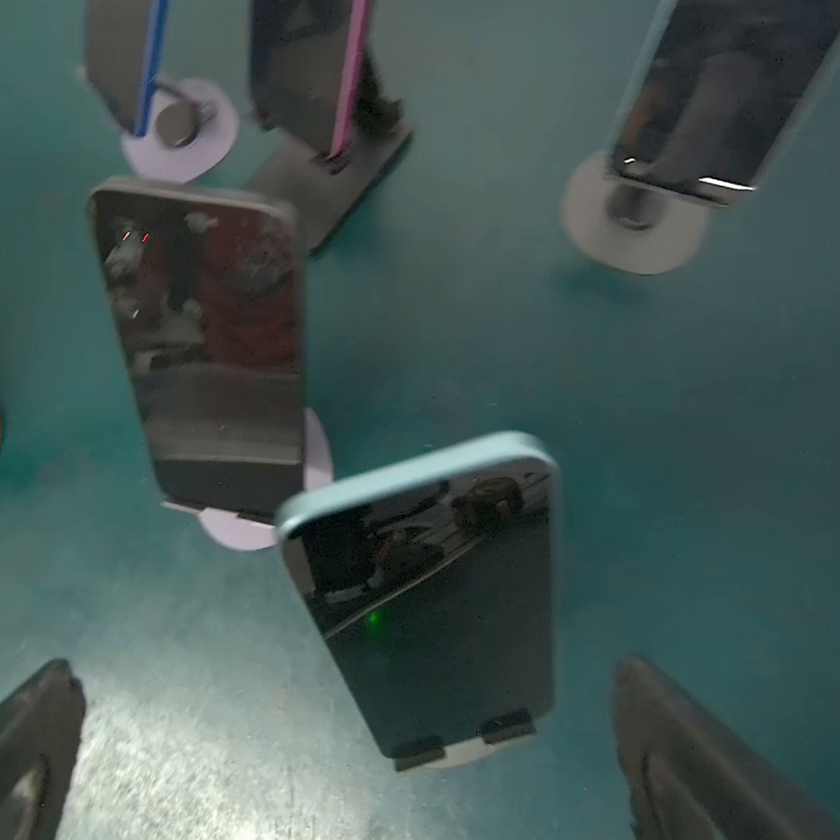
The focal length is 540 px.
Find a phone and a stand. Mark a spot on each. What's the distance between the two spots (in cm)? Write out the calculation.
Phone: pixel (200, 253), depth ~ 17.7 cm
Stand: pixel (296, 177), depth ~ 37.1 cm
Difference in the image plane ~ 9.4 cm
Depth difference = 37.1 - 17.7 = 19.4 cm
Distance = sqrt(difference in the image plane**2 + depth difference**2) = sqrt(9.4**2 + 19.4**2) = 21.6 cm
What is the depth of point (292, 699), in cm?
28.1
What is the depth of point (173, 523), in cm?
31.5
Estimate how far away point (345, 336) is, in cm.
33.8
